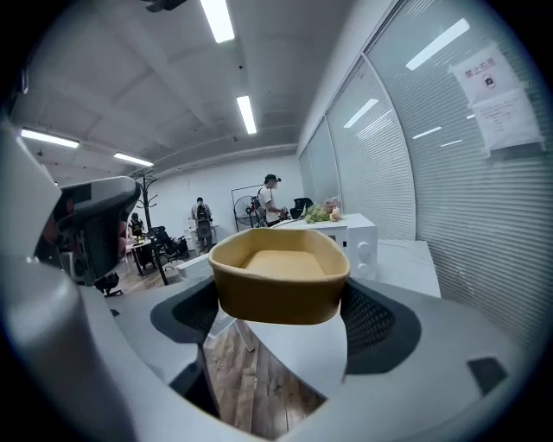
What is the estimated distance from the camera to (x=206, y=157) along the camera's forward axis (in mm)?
3757

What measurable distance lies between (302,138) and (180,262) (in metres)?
3.988

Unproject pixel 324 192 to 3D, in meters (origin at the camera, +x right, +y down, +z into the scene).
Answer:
(0.962, -0.523, 2.564)

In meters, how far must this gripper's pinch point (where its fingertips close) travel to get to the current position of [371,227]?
0.442

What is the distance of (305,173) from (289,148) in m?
1.026

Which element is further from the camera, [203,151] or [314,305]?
[203,151]

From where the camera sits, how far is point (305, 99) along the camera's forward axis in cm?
218.3

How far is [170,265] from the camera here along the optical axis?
192.5cm

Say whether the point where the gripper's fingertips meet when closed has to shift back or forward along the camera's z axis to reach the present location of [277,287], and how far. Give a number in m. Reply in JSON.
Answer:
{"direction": "back", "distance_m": 0.046}

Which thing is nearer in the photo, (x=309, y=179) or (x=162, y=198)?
(x=309, y=179)

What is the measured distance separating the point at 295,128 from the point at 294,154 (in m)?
0.900

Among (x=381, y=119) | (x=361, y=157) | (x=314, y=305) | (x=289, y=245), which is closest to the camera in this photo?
(x=314, y=305)

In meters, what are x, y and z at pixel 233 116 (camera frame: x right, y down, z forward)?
(-1.239, -2.881, 3.054)

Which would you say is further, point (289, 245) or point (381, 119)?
point (381, 119)

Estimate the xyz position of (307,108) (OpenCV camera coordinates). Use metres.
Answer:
(0.631, -2.344, 2.257)

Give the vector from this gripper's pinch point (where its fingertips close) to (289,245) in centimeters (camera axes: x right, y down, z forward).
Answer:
(1.9, -2.6, 2.3)

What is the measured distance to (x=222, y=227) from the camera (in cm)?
418.8

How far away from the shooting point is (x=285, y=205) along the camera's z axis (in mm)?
4221

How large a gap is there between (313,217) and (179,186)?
5.208 meters

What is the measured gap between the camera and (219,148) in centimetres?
374.5

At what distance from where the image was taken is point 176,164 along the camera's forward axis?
147.72 inches

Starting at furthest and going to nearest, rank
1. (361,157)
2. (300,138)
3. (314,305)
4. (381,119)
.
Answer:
(300,138), (361,157), (381,119), (314,305)

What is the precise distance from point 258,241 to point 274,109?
162.06 inches

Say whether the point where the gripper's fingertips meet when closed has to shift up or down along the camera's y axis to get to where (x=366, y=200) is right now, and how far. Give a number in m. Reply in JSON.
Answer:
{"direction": "up", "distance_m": 0.260}

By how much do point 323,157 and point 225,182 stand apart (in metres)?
3.171

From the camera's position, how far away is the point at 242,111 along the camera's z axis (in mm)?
2059

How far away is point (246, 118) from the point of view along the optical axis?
229.9 centimetres
